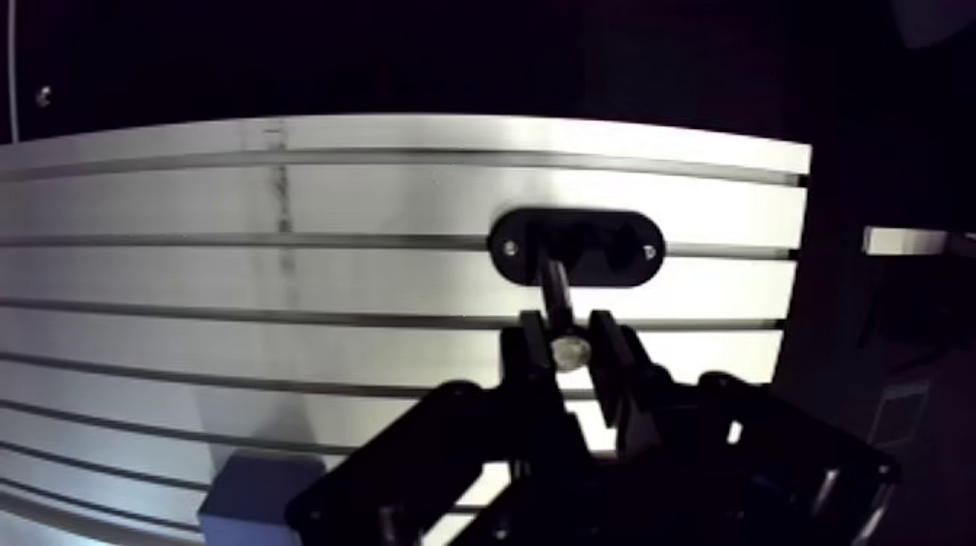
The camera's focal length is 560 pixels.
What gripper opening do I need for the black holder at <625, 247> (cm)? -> around 4.3 centimetres
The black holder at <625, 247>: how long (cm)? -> around 10.5 centimetres
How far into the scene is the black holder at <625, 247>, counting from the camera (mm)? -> around 310 millimetres
